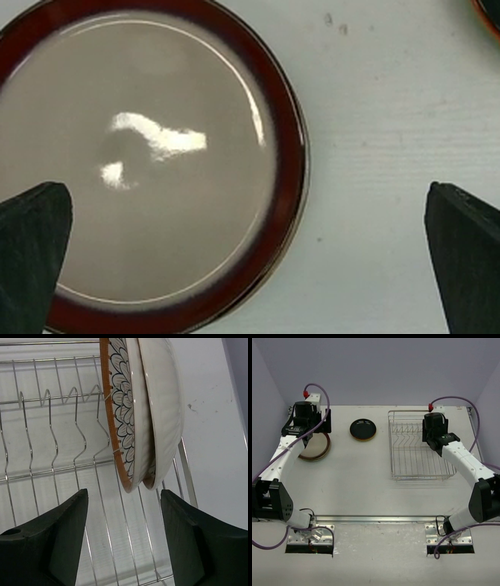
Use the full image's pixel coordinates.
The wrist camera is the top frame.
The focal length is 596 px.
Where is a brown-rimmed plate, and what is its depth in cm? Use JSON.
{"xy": [128, 153], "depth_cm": 35.5}
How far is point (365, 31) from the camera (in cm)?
37.3
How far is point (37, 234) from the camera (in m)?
0.130
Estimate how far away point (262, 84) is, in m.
0.346
